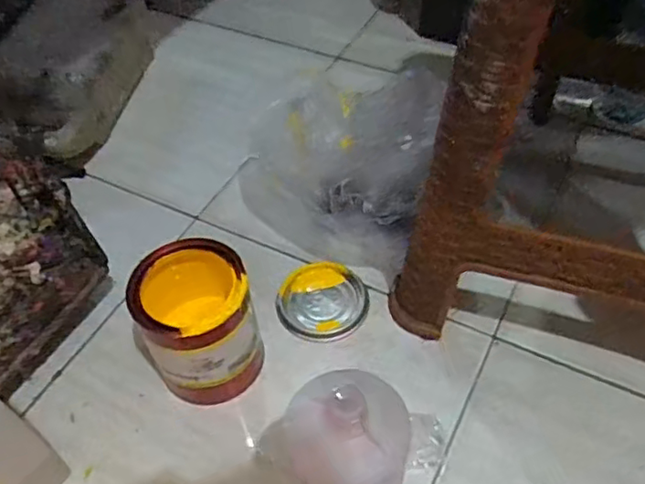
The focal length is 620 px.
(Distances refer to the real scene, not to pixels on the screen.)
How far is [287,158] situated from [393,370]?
259 millimetres

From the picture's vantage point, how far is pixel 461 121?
19.29 inches

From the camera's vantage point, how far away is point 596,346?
0.646 m

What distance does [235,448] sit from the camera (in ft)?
1.975

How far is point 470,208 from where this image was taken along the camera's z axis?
539mm

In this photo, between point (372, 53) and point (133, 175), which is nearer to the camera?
point (133, 175)

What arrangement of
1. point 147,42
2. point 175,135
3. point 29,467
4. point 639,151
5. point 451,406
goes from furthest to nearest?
point 147,42 > point 175,135 > point 639,151 > point 451,406 > point 29,467

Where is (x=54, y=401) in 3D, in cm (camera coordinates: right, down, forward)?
(-27.9, 16.6, 64.1)

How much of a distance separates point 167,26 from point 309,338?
0.696 m

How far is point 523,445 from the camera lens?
0.587 m

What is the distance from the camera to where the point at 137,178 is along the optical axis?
2.813ft

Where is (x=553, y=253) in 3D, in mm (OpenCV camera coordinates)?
(206, 10, 550)

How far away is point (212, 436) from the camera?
0.612 m

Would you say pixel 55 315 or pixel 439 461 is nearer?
pixel 439 461

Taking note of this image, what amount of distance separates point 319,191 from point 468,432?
0.966 feet

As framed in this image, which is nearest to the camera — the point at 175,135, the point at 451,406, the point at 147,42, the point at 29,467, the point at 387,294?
the point at 29,467

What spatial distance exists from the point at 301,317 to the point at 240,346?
103 millimetres

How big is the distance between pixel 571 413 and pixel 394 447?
0.284 metres

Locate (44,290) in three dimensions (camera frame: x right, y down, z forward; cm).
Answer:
(-27.6, 4.8, 61.1)

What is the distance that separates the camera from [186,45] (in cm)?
105.5

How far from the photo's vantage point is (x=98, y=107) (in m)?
0.858

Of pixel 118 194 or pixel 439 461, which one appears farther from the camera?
pixel 118 194

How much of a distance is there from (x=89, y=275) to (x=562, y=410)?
19.75 inches
